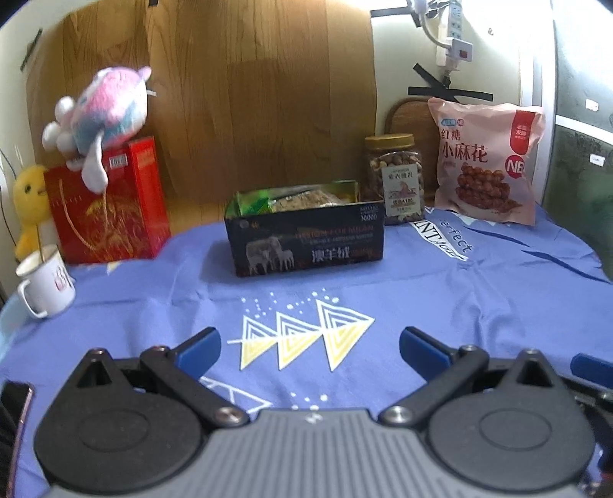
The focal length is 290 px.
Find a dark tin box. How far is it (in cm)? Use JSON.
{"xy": [286, 241], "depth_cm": 35.1}
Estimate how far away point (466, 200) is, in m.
0.483
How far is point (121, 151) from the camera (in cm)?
33.2
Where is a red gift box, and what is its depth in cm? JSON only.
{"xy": [122, 223], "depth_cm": 38.7}
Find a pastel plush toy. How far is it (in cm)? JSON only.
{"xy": [109, 113], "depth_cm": 28.4}
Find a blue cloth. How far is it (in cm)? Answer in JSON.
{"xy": [307, 339], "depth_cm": 27.1}
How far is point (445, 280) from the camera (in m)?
0.323
